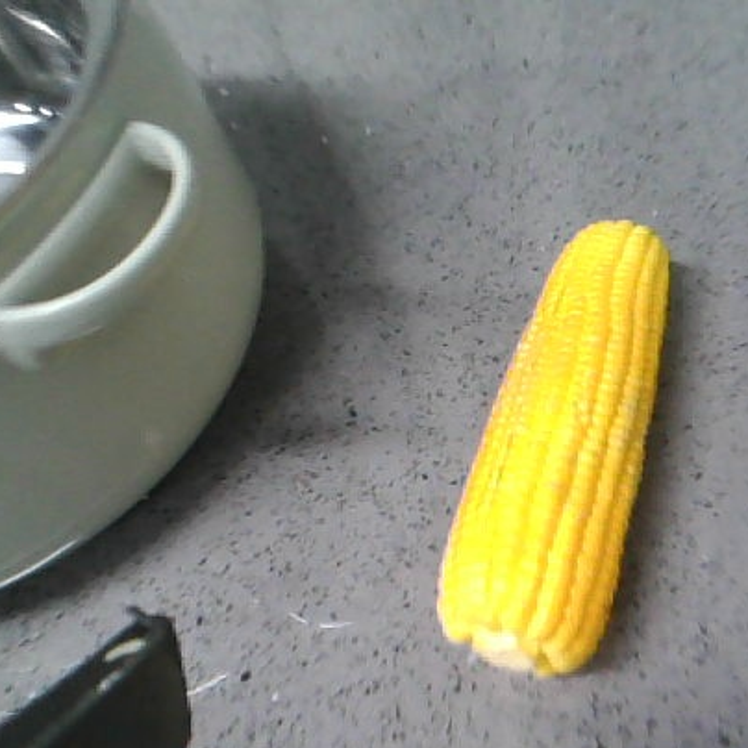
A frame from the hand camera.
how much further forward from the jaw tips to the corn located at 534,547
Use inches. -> 4.9 in in the pointing direction.
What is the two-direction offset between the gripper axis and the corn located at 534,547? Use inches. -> The gripper should go 0.7 in to the right and 1.9 in down.
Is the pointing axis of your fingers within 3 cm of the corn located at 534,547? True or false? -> False
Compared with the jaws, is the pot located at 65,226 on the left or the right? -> Left, that's it.
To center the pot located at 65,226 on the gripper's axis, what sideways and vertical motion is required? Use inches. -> To line the gripper up with the pot located at 65,226 in its own frame, it should move 4.1 in to the left and 1.4 in up.
